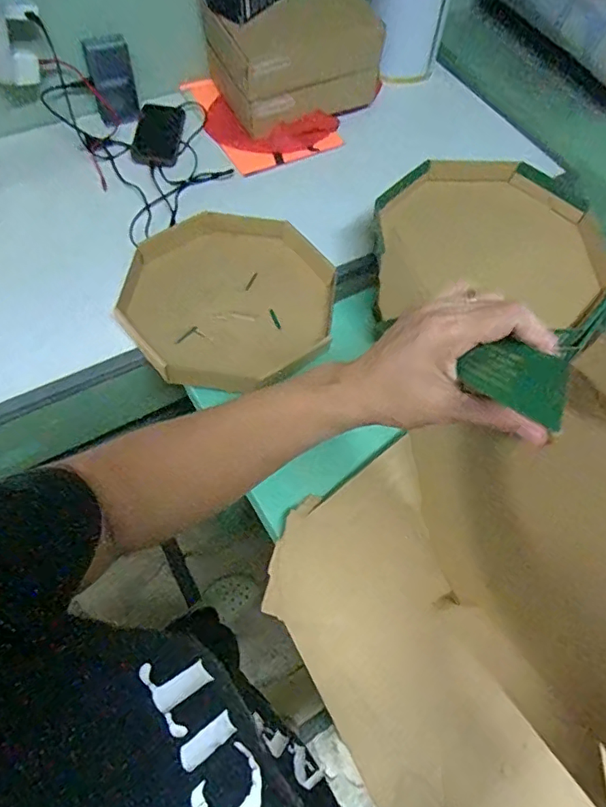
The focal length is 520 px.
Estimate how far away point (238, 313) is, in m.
0.759
